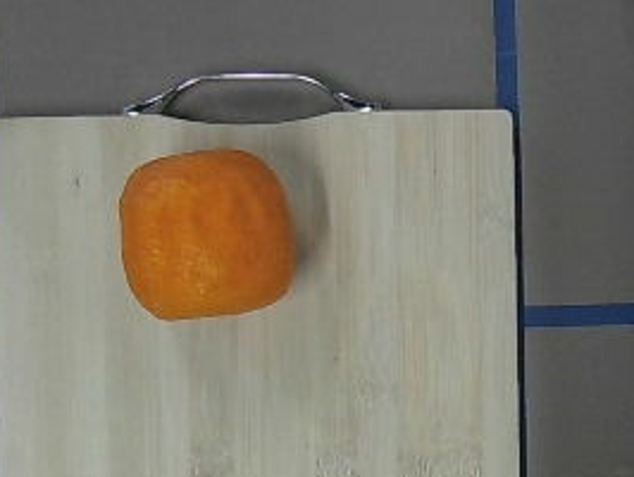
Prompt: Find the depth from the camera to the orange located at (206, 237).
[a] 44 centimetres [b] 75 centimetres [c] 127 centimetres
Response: a

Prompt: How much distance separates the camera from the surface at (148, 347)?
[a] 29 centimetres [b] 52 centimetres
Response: b

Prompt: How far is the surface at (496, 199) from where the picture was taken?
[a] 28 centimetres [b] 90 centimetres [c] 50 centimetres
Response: c

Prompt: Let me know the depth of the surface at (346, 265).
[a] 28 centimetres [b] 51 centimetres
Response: b

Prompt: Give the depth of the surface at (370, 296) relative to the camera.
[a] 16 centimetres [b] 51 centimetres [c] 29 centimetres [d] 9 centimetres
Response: b

